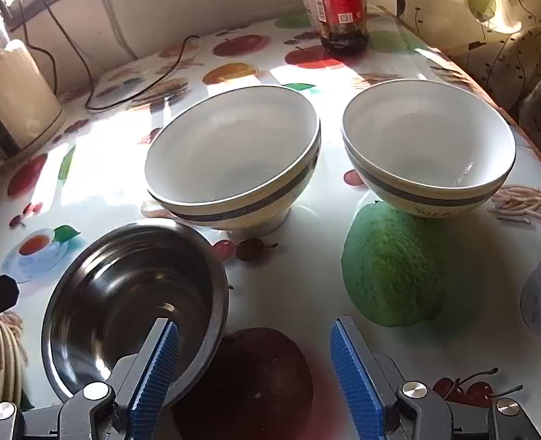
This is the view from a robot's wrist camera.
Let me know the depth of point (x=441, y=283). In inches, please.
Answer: Roughly 7.1 inches.
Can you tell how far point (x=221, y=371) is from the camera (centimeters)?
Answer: Approximately 17.6 centimeters.
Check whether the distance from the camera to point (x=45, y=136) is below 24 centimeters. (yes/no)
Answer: No.
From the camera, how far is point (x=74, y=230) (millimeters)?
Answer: Point (x=74, y=230) sits about 284 millimeters away.
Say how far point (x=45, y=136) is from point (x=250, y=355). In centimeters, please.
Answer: Somewhere around 49.1 centimeters.
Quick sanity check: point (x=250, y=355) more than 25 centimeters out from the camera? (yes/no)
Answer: No.
